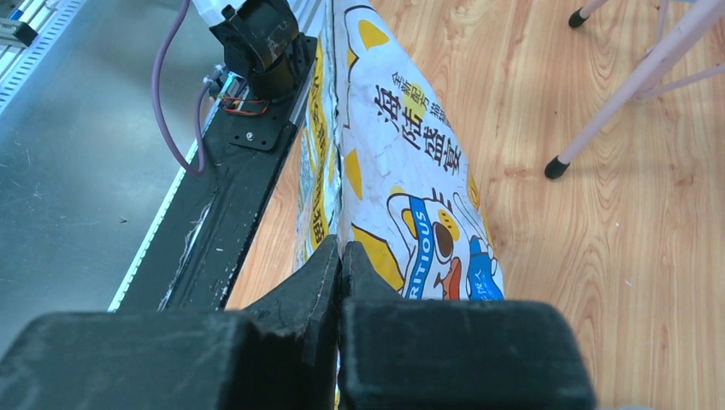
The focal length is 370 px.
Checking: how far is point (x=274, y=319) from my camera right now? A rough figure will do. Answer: 73 mm
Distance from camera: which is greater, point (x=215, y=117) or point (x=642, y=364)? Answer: point (x=215, y=117)
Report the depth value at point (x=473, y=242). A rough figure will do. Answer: 261 mm
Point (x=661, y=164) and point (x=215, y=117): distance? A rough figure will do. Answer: 566 mm
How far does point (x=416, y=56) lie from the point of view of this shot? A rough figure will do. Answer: 523 mm
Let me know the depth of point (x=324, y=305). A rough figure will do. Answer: 85 mm
